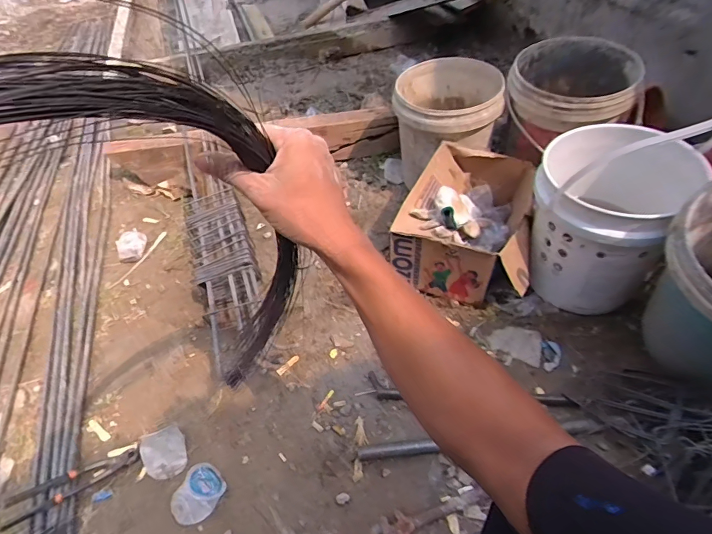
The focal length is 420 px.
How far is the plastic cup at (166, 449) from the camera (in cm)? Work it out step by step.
Endpoints: (166, 427), (166, 479)
Real span ≈ 10.2 cm
Span in pixels = 479 - 427 = 52 px
Distance = focal length * real span / span in pixels = 420 * 10.2 / 52 = 82.4 cm
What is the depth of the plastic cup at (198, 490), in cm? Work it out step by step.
Endpoints: (215, 467), (178, 524)
Real span ≈ 12.5 cm
Span in pixels = sqrt((215 - 178)^2 + (524 - 467)^2) = 68 px
Distance = focal length * real span / span in pixels = 420 * 12.5 / 68 = 77.2 cm
